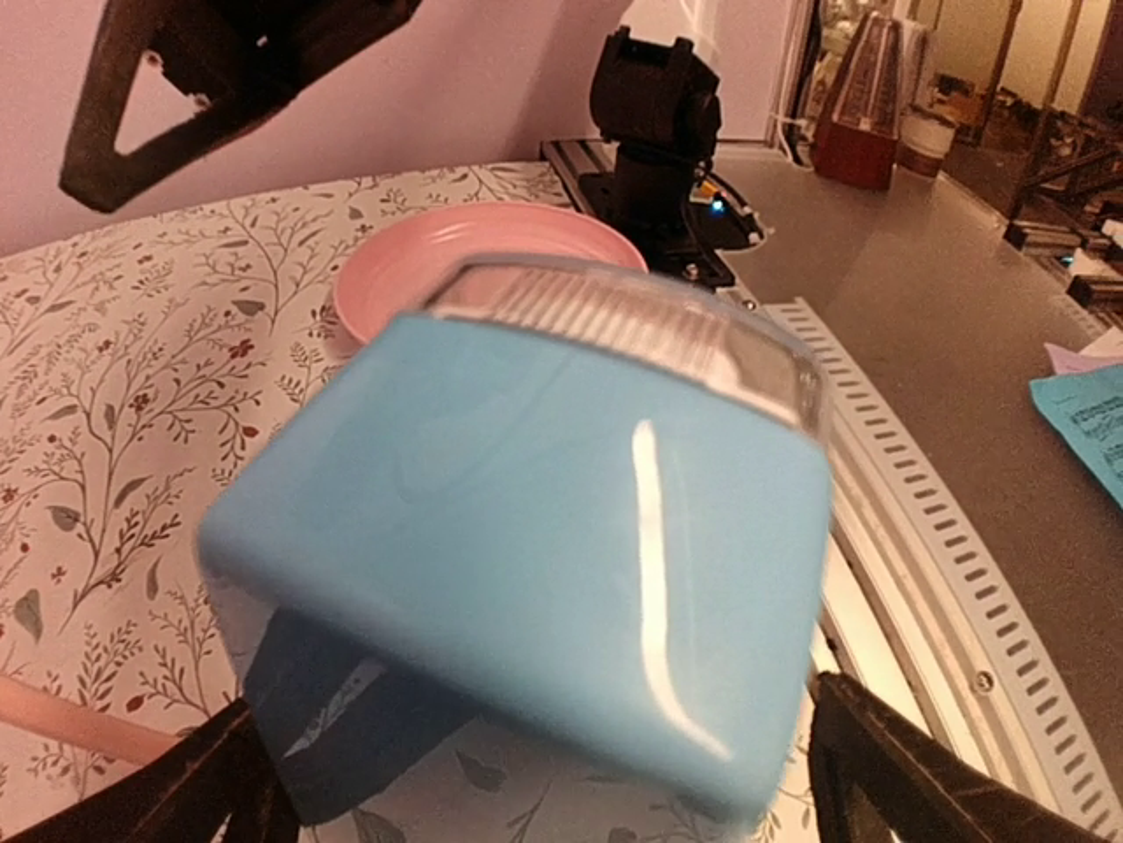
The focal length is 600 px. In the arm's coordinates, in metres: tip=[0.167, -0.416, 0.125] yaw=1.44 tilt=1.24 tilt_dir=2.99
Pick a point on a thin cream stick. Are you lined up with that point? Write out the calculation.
Thin cream stick: pixel (130, 736)
Where the gripper would land if lowered vertically: (545, 809)
Error right in the image ~ -0.127 m
Error up in the image ~ -0.006 m (measured in the arm's xy plane; from this camera angle, the point appears above the landing spot)
Image right, in the arm's axes = (cos(yaw), sin(yaw)) = (cos(1.44), sin(1.44)) = (0.130, 0.991)
Image up, in the arm's axes = (-sin(yaw), cos(yaw)) = (-0.991, 0.130)
Move = error right * image right + error up * image up = -0.127 * (0.130, 0.991) + (-0.006) * (-0.991, 0.130) = (-0.011, -0.127) m
New position = tip + move = (0.167, -0.416) + (-0.011, -0.127) = (0.156, -0.543) m
Distance to move = sqrt((-0.011)**2 + (-0.127)**2) = 0.127 m
Lined up (within 0.02 m)? 0.127 >= 0.02, so no
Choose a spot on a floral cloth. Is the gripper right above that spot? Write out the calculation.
Floral cloth: pixel (165, 338)
Where the gripper would land if lowered vertically: (545, 809)
Error right in the image ~ -0.270 m
Error up in the image ~ 0.262 m
Image right, in the arm's axes = (cos(yaw), sin(yaw)) = (cos(1.44), sin(1.44)) = (0.130, 0.991)
Image up, in the arm's axes = (-sin(yaw), cos(yaw)) = (-0.991, 0.130)
Move = error right * image right + error up * image up = -0.270 * (0.130, 0.991) + 0.262 * (-0.991, 0.130) = (-0.295, -0.234) m
New position = tip + move = (0.167, -0.416) + (-0.295, -0.234) = (-0.128, -0.650) m
Distance to move = sqrt((-0.295)**2 + (-0.234)**2) = 0.377 m
Lined up (within 0.02 m)? 0.377 >= 0.02, so no
